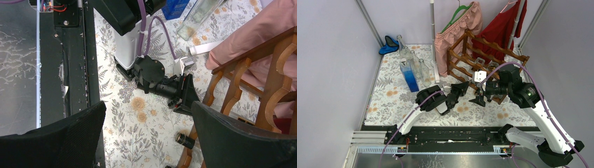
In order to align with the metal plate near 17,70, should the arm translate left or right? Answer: Left.
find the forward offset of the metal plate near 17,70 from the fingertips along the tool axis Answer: 21.3 cm.
